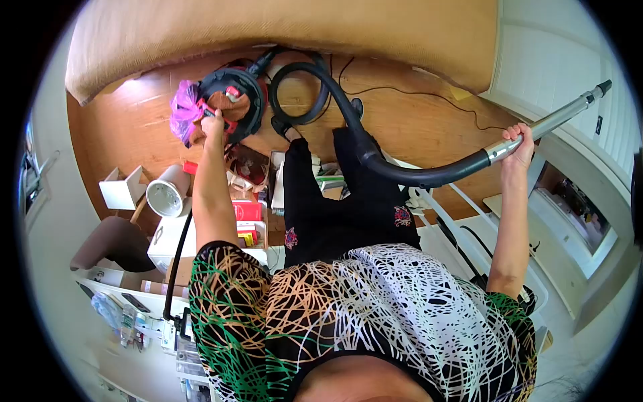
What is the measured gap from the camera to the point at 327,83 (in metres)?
0.631

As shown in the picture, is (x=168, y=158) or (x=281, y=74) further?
(x=168, y=158)

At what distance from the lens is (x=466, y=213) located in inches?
77.62

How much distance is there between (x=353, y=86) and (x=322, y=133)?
33.6 centimetres

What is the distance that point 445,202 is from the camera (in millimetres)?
1756

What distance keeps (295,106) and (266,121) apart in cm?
20.0

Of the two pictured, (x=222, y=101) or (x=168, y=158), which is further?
(x=168, y=158)

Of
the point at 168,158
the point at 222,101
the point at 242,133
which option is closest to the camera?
the point at 222,101

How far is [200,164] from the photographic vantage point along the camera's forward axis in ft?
1.203

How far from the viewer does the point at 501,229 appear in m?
0.302

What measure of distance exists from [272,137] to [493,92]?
1682mm

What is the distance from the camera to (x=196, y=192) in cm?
31.5

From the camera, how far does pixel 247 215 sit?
1.074 meters

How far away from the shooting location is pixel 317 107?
0.800 meters

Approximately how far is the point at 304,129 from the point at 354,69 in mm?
457

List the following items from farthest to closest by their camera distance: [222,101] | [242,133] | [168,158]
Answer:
[168,158] > [242,133] > [222,101]

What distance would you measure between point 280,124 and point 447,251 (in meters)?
1.411

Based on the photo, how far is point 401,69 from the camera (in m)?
1.010

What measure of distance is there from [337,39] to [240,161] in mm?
713

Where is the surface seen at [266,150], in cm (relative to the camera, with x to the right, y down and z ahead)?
(-39.7, -28.4, 113.3)

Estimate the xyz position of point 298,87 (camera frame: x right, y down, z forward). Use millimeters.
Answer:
(-192, -591, 964)

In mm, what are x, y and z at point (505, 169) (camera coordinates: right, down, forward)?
(337, -57, 298)
